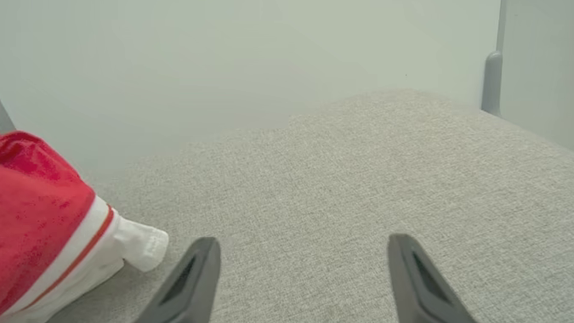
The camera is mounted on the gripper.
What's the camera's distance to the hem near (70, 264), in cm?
about 20 cm
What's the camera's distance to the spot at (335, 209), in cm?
about 30 cm
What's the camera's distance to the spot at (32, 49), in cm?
about 67 cm
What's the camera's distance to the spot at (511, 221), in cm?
about 26 cm
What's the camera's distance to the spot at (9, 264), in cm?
about 18 cm
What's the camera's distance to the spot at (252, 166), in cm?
about 38 cm
